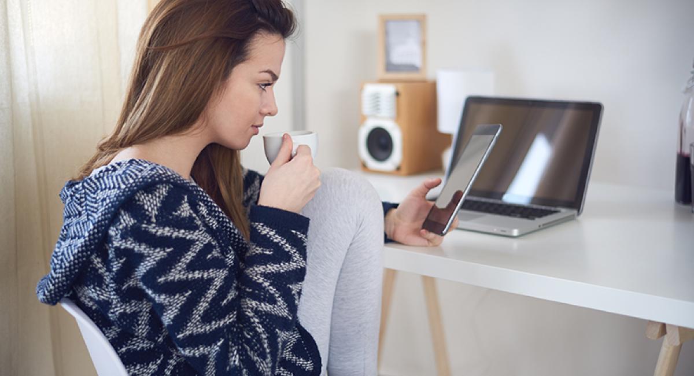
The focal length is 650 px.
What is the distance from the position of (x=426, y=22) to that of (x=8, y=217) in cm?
127

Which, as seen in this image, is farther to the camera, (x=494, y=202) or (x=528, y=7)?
(x=528, y=7)

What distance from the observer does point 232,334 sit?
30.5 inches

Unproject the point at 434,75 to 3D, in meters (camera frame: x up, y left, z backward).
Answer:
(0.34, -0.26, -1.96)

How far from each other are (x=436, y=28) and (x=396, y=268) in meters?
1.07

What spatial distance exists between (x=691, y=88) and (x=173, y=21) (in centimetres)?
106

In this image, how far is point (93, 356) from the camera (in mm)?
720

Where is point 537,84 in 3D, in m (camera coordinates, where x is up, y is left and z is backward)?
(0.28, -0.52, -1.78)

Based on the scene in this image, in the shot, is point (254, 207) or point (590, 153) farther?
point (590, 153)

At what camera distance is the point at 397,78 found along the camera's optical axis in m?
1.84

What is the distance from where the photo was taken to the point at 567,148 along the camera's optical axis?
1.32m

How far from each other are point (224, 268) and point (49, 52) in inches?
22.1

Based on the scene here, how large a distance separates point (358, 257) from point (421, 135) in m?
0.88

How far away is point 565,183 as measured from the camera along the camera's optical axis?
4.27ft

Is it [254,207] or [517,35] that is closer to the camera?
[254,207]

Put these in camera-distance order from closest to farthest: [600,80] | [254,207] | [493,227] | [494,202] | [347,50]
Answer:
[254,207]
[493,227]
[494,202]
[600,80]
[347,50]

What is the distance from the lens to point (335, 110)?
2088 millimetres

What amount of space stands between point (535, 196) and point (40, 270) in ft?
3.10

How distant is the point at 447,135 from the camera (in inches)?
74.4

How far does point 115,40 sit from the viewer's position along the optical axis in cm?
119

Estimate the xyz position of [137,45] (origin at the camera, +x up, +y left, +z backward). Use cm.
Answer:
(19, 28, -88)

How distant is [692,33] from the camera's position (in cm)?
155

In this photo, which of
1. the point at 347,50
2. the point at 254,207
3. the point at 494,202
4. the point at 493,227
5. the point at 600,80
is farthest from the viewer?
the point at 347,50
